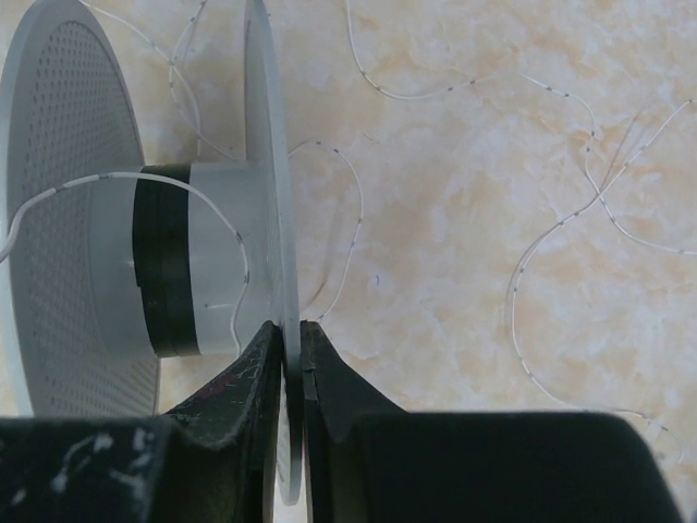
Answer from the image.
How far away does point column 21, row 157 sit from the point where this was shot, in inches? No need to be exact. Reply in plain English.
From the lens, point column 21, row 157 is about 5 in away.

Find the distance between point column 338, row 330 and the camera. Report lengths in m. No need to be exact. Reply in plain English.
Point column 338, row 330 appears at a camera distance of 0.32 m.

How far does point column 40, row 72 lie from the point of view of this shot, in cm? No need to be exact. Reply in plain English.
The camera is separated from point column 40, row 72 by 13 cm.

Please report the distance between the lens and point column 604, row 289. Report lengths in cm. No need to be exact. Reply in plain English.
From the lens, point column 604, row 289 is about 36 cm away.

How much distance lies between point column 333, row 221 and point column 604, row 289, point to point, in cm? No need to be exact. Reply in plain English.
Point column 333, row 221 and point column 604, row 289 sit about 21 cm from each other.

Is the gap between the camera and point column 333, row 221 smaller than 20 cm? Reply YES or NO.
NO

